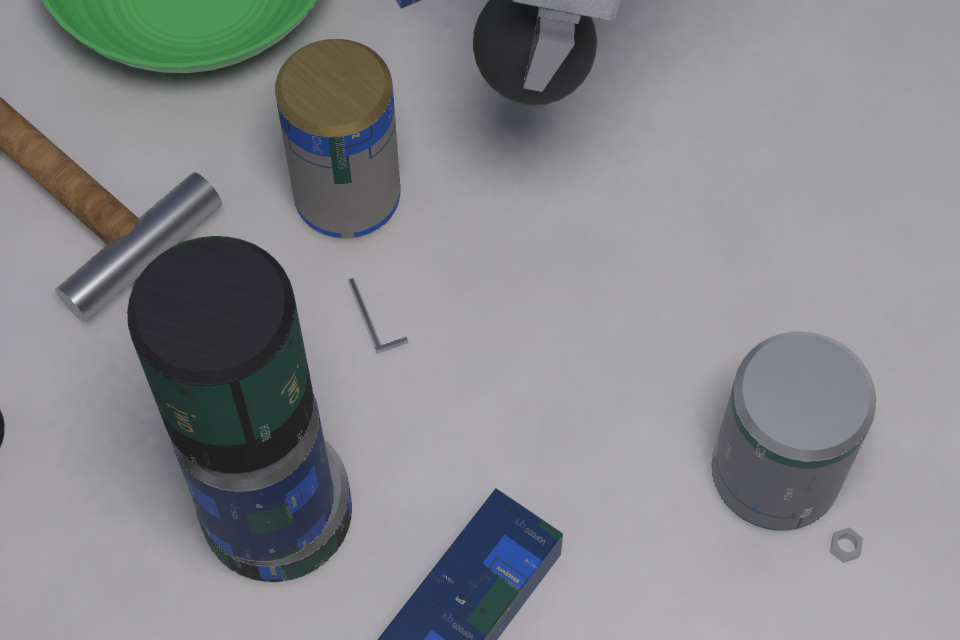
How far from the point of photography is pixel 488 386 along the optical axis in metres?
1.059

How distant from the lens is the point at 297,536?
95.2 centimetres

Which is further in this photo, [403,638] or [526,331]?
[526,331]

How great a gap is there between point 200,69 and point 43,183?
0.388 feet

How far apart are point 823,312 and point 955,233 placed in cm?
10.1

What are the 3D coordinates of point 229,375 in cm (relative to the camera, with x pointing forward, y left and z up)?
(78.2, 10.9, -2.4)

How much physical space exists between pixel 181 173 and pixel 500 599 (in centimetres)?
35.1

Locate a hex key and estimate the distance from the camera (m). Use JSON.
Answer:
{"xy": [369, 322], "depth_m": 1.074}

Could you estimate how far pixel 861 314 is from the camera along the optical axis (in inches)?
42.54

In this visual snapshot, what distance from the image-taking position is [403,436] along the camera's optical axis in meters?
1.044

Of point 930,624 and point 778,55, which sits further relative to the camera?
point 778,55

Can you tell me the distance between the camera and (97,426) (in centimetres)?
104.7

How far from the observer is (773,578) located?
39.57 inches

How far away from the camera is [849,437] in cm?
92.4

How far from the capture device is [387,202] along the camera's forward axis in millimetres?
1087

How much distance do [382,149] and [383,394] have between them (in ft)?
0.469

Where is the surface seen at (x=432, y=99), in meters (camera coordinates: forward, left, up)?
(1.151, 0.030, 0.141)

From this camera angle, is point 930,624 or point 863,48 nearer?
point 930,624
